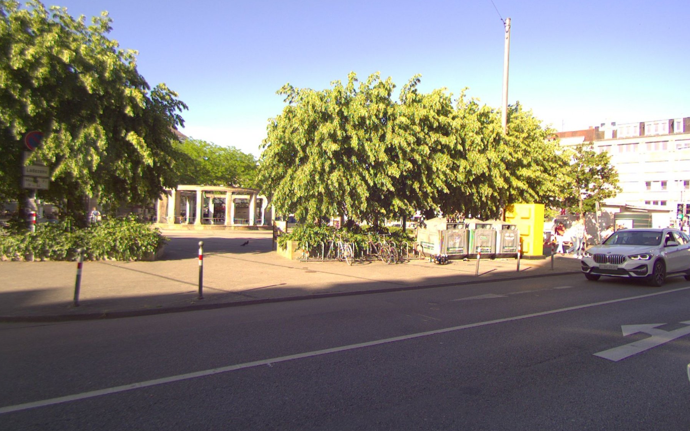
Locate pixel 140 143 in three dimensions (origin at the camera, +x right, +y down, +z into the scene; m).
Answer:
(-6.10, -2.06, 11.20)

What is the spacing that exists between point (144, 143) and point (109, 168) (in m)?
1.43

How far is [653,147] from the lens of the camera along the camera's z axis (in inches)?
2641

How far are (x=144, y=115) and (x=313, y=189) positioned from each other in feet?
20.2

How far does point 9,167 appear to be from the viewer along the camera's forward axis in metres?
10.6

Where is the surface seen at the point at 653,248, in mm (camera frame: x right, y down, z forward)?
(8626, 878, 10615)

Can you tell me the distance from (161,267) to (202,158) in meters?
50.1

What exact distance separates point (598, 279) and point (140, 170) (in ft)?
46.6

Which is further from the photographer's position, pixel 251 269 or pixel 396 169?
pixel 396 169

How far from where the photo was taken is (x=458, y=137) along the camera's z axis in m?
15.6

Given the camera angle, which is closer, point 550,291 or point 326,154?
point 550,291

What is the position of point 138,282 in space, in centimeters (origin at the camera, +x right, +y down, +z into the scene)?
(-459, 143, 832)

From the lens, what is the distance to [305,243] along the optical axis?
1298 cm

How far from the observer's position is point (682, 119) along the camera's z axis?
6453 cm

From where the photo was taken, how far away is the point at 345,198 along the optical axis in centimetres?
1338

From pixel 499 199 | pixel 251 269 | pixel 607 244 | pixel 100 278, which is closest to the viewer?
pixel 100 278

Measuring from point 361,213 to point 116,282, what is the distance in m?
8.36

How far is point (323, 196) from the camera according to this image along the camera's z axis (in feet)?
44.7

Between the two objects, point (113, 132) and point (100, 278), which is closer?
point (100, 278)

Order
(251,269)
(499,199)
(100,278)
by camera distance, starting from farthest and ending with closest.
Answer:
(499,199) > (251,269) > (100,278)

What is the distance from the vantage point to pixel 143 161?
11.7 meters

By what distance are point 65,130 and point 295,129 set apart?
7195 millimetres

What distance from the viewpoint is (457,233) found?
1494 centimetres
